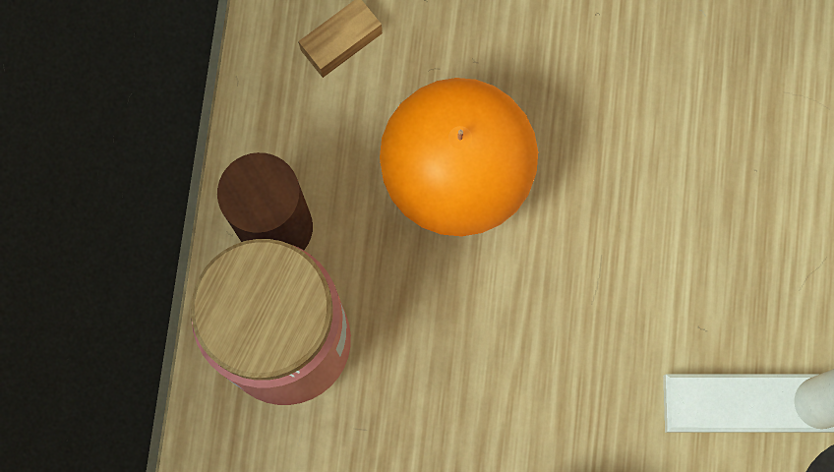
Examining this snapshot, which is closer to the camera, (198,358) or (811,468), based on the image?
(811,468)

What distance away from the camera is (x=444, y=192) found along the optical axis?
2.306 feet

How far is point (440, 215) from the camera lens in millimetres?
713

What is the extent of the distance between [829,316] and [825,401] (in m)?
0.09

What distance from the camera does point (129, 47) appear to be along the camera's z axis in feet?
4.18

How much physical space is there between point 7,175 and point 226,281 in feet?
1.30

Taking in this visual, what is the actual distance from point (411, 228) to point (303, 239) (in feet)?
0.20

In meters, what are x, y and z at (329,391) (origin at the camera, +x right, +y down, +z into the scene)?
(-0.046, 0.083, 0.751)

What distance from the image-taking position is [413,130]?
70.7 centimetres

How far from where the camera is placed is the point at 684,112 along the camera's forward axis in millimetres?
781

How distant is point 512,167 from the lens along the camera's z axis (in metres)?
0.71

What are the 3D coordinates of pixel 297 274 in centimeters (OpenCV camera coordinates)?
(-5.4, 1.8, 64.2)

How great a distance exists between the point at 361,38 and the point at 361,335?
16.3cm

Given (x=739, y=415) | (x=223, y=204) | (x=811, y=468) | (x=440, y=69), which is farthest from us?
(x=440, y=69)

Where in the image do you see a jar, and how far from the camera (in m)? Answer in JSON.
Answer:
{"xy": [270, 322], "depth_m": 0.638}

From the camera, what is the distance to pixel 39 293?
3.565 feet

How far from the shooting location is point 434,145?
70.1cm
